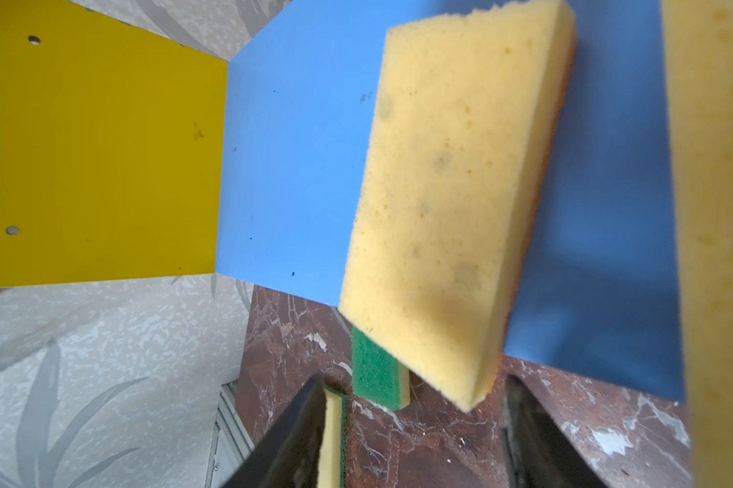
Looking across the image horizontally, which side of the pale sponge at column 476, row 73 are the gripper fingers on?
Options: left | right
left
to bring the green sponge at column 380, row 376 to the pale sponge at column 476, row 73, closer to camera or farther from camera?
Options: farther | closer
closer
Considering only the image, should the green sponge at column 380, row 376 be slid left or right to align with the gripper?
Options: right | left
right
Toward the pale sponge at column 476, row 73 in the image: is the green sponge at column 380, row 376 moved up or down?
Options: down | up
up
